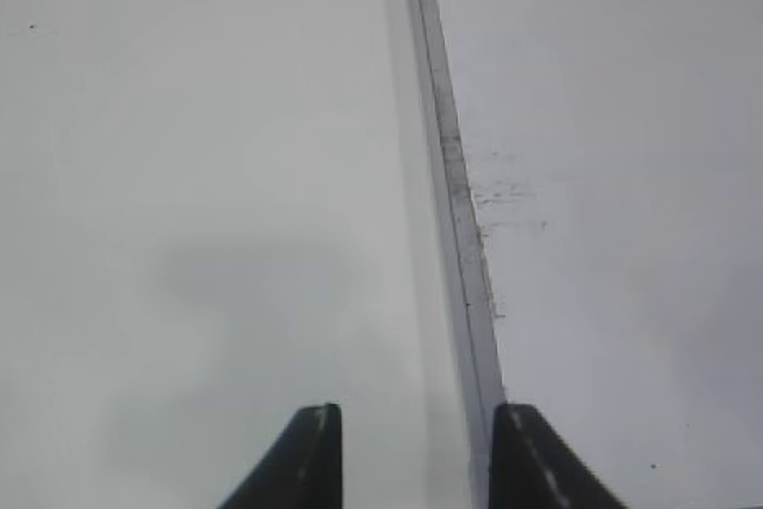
lateral delta fingertips to the board at pixel 680,245
Answer: right by 12.8 cm
Compute the distance along the gripper's forward axis from the finger tips to the board at pixel 680,245.
Answer: approx. 26.0 cm
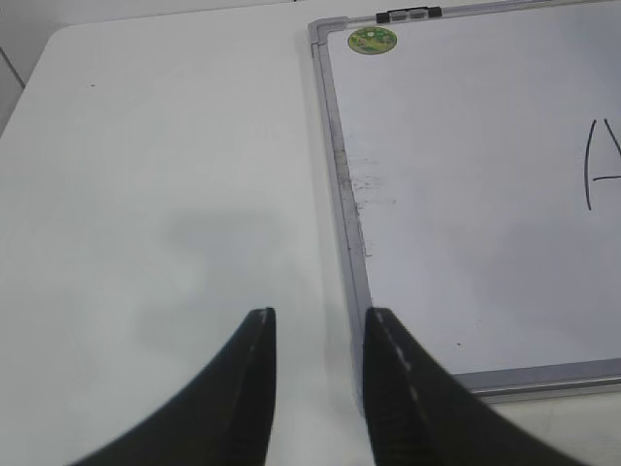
lateral delta fingertips to the board at pixel 475,204
Answer: right by 13.0 cm
Compute the distance along the gripper's forward axis from the finger tips to the board at pixel 475,204.
Answer: approx. 26.9 cm
